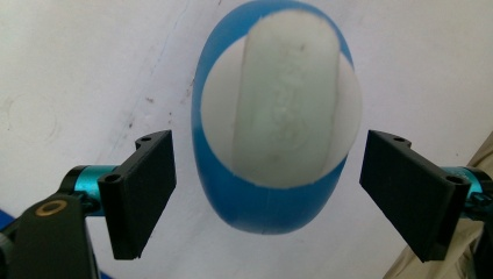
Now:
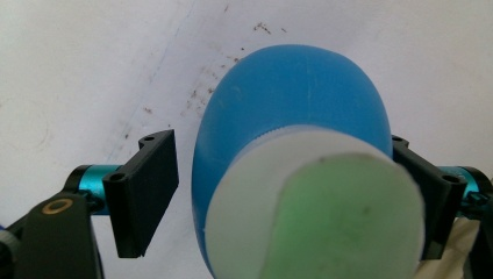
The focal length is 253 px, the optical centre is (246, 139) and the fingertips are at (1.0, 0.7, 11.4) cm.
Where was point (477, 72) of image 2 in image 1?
[456, 51]
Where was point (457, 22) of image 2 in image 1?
[434, 5]
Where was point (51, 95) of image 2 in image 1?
[59, 90]
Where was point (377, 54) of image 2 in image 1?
[361, 37]
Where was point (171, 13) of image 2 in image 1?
[169, 8]
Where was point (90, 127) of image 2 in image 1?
[96, 118]
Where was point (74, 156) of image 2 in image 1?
[82, 146]
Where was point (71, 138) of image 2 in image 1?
[78, 130]
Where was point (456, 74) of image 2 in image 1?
[437, 54]
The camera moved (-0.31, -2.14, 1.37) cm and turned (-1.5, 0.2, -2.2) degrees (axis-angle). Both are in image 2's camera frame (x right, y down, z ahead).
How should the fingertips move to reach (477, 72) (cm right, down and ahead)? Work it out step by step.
Same point in image 1: (456, 51)
Lens distortion: small
Without the rotation = (456, 51) rotated by (1.5, -0.2, 2.2) degrees = (460, 52)
Disparity in y = 52 - 72 = -20 px
Pixels from centre = 52 - 139 = -87 px
Depth = (focal length * move down - pixels from centre * move ahead) / disparity = (253 * (-2.14) - (-87) * 1.37) / (-20) = (-541.42 - (-119.19)) / (-20) = -422.23 / (-20) = 21.1 cm
Right of the camera = (x - centre x) * depth / focal length = (477 - 246) * 21.1 / 253 = 19.3 cm
Down from the camera = (y - centre y) * depth / focal length = (72 - 139) * 21.1 / 253 = -5.6 cm
From the fingertips = (right, down, depth) - fingertips = (19.3, -5.6, 21.1) - (1.0, 0.7, 11.4) = (18.3, -6.3, 9.7) cm
Between the fingers? no
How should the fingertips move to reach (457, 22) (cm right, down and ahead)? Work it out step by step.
Same point in image 1: (434, 5)
Lens distortion: small
Without the rotation = (434, 5) rotated by (1.5, -0.2, 2.2) degrees = (440, 4)
Disparity in y = 4 - 22 = -18 px
Pixels from centre = 4 - 139 = -135 px
Depth = (focal length * move down - pixels from centre * move ahead) / disparity = (253 * (-2.14) - (-135) * 1.37) / (-18) = (-541.42 - (-184.95)) / (-18) = -356.47 / (-18) = 19.8 cm
Right of the camera ~ 16.7 cm
Down from the camera ~ -9.2 cm
From the fingertips = (right, down, depth) - fingertips = (16.7, -9.2, 19.8) - (1.0, 0.7, 11.4) = (15.7, -9.9, 8.4) cm
Between the fingers? no
